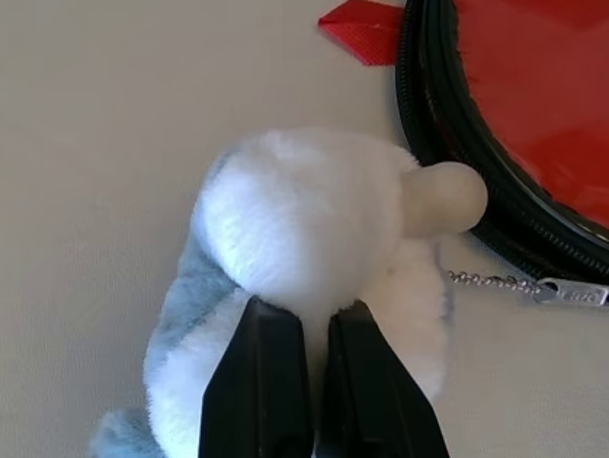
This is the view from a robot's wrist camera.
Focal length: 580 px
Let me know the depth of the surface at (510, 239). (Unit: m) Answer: 0.195 meters
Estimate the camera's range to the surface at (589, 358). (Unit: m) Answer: 0.190 meters
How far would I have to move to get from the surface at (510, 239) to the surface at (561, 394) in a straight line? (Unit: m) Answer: 0.052 meters
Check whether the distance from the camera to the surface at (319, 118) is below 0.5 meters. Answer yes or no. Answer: yes
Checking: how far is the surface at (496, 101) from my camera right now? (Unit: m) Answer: 0.210 meters
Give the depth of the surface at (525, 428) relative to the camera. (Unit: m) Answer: 0.182 meters
